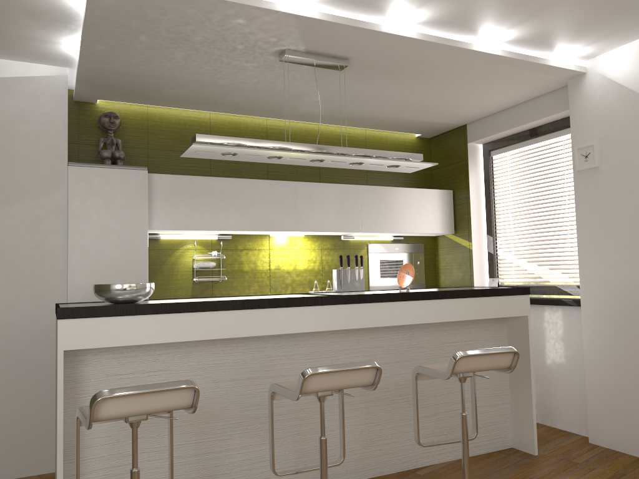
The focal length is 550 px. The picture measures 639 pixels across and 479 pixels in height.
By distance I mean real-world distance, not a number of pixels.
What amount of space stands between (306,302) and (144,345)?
884 mm

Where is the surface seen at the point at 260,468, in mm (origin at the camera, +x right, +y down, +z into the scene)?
(-330, 1285, 3101)

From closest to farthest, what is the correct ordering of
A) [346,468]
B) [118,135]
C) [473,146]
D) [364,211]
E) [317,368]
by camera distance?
[317,368] < [346,468] < [118,135] < [364,211] < [473,146]

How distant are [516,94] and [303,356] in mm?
2776

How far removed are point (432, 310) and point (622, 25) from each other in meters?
2.13

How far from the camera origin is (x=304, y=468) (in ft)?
9.01

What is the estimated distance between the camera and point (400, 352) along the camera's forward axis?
140 inches

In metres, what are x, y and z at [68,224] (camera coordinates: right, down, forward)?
(-1.73, -0.10, 3.81)

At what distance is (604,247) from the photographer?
12.7 ft

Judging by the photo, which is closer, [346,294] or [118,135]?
[346,294]

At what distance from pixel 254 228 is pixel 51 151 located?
1585 millimetres

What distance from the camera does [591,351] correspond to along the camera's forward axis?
13.0 ft

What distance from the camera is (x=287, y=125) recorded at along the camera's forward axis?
5.11 metres

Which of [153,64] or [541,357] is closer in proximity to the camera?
[153,64]

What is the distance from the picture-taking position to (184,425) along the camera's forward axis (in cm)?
294

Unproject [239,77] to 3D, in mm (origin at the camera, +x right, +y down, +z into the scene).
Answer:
(-563, -1146, 3918)

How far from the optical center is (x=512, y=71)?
394 cm

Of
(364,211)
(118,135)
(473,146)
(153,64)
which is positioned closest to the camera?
(153,64)

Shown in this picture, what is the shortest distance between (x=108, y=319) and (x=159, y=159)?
224 cm

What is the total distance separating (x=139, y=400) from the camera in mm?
2075

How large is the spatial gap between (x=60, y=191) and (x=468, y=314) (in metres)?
2.87

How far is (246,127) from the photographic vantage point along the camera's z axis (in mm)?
4924

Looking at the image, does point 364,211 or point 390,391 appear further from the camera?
point 364,211
